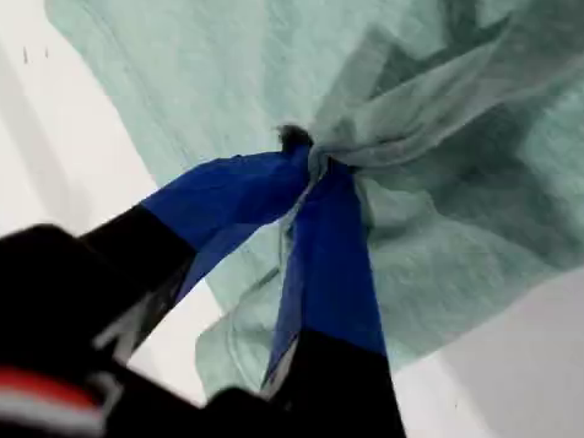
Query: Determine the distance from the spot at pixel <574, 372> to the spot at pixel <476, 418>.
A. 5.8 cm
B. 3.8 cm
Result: B. 3.8 cm
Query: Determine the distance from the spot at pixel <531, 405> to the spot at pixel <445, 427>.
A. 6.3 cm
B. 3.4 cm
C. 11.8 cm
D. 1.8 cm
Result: B. 3.4 cm
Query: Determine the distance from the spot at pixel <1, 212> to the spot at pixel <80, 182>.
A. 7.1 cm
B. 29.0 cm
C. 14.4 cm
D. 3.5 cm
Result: C. 14.4 cm
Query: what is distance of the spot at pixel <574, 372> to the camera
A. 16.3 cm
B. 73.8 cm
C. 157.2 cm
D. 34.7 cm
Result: A. 16.3 cm
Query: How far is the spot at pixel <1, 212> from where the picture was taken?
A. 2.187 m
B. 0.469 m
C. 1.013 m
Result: B. 0.469 m
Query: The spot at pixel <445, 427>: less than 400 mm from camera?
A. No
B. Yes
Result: B. Yes
